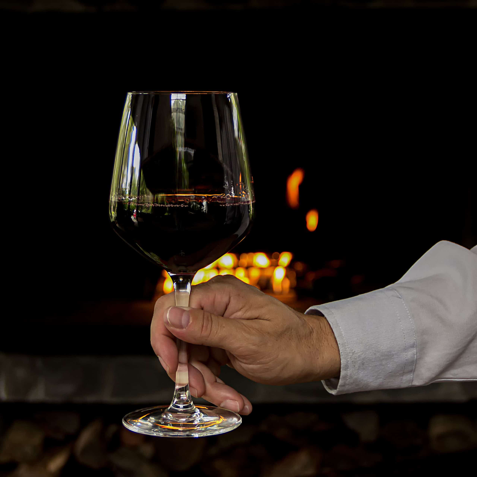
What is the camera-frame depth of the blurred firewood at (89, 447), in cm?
170.6
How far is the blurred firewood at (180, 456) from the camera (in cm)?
165.0
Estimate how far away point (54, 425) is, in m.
1.788
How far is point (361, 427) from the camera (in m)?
1.819
